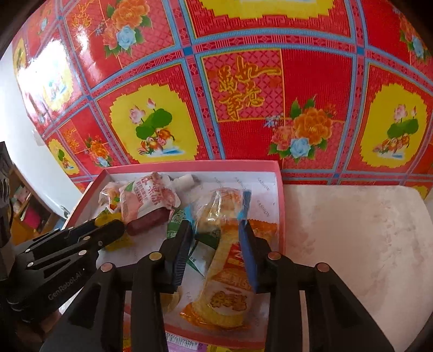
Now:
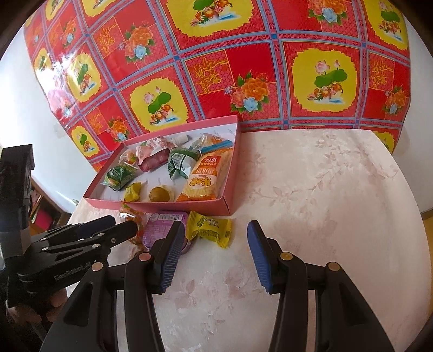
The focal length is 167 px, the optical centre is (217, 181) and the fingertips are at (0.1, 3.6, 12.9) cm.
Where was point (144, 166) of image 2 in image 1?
[130, 228]
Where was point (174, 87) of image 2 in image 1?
[179, 102]
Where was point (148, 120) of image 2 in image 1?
[137, 148]
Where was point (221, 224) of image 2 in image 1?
out of view
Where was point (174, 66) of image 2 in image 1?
[182, 66]
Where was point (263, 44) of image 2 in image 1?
[343, 58]
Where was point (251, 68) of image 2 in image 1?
[317, 93]
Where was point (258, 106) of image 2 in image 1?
[310, 151]
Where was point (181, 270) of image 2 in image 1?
out of view
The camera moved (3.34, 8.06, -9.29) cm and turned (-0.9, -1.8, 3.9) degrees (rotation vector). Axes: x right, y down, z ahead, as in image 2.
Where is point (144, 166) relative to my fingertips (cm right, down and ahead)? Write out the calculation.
In image 1: (130, 228)
Lens distortion: too large to triangulate
Estimated depth ≈ 25.6 cm
Right of the camera ≈ -12.0 cm
Down from the camera ≈ -2.5 cm
Offset = (right, down, depth) - fingertips = (-12.0, -2.5, 25.6) - (0.1, 3.6, 12.9) = (-12.1, -6.1, 12.7) cm
If I closed now, would that point be between the fingertips? no
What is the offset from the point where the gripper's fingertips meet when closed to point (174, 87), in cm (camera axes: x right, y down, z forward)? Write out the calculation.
In image 1: (179, 102)
Lens distortion: too large to triangulate
Estimated depth ≈ 23.7 cm
Right of the camera ≈ -7.1 cm
Down from the camera ≈ -15.6 cm
Offset = (right, down, depth) - fingertips = (-7.1, -15.6, 23.7) - (0.1, 3.6, 12.9) = (-7.2, -19.2, 10.8) cm
If I closed now, would that point be between the fingertips? no
